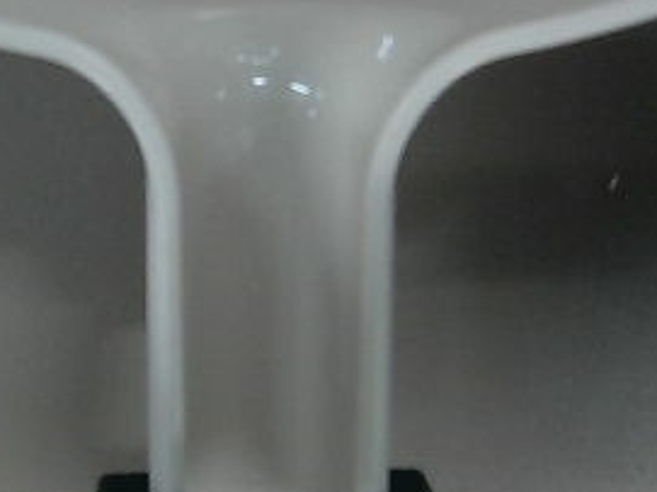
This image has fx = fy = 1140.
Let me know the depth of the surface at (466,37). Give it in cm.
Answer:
13.8 centimeters from the camera.
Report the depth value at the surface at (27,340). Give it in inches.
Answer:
That's 8.4 inches.
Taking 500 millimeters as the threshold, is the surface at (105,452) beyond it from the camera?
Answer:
No
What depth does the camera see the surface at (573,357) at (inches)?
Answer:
About 8.8 inches.
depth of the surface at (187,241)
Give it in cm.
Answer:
Maybe 15.0 centimeters.
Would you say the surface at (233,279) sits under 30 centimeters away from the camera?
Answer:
Yes
